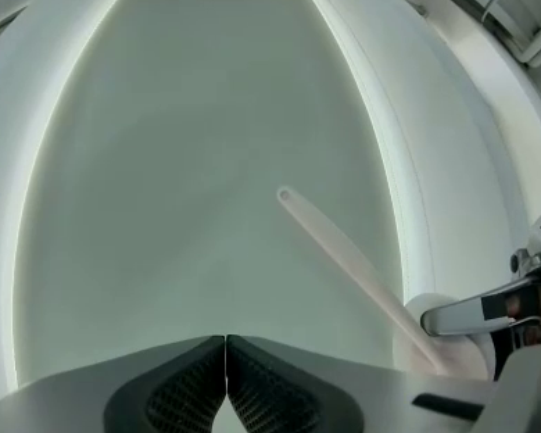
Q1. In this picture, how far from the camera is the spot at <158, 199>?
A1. About 12.7 inches.

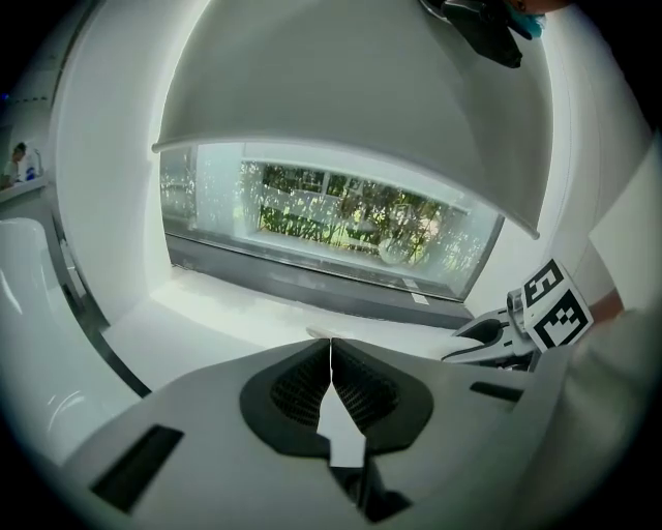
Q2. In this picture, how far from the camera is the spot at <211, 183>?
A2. About 18.0 inches.

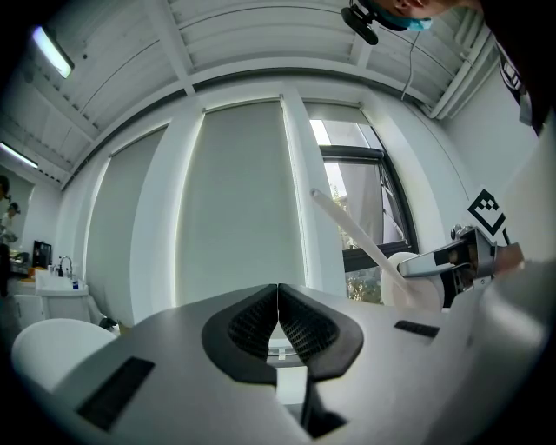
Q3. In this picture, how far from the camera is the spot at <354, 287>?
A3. About 38.7 inches.

